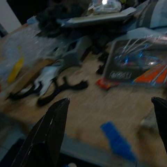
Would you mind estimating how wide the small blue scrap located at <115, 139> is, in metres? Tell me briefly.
Maybe 0.019 meters.
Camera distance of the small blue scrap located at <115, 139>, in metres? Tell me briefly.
Somewhere near 0.160 meters.
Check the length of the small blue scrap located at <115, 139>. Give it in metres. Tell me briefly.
Probably 0.048 meters.
